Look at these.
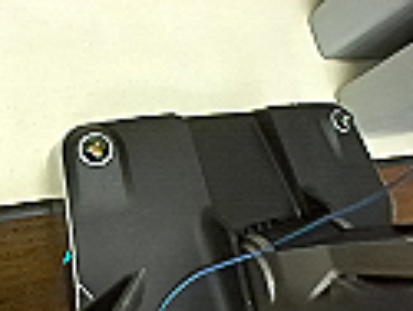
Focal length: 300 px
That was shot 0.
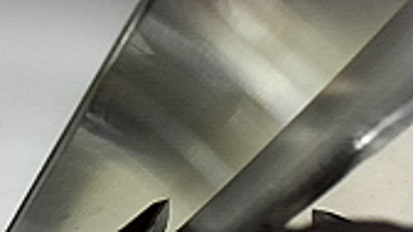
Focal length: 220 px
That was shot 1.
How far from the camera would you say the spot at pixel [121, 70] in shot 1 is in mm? 119
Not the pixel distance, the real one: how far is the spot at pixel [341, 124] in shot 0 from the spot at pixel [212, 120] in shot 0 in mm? 296
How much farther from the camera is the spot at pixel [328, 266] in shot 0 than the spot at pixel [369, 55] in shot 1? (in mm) 215
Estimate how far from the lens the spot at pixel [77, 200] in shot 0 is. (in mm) 435
